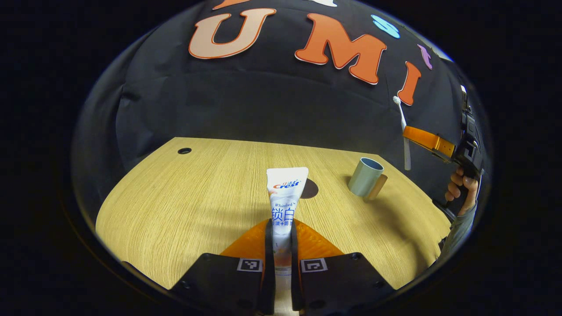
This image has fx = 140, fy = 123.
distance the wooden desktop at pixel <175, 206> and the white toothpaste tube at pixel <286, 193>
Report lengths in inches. It comes to 9 in.
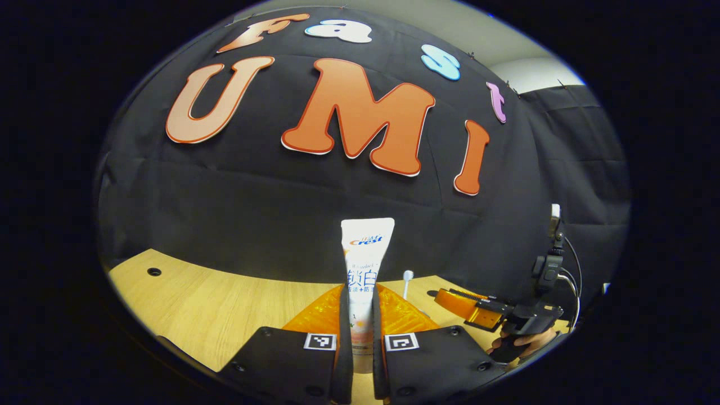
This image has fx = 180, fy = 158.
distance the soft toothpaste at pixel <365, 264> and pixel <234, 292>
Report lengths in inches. It comes to 16 in.
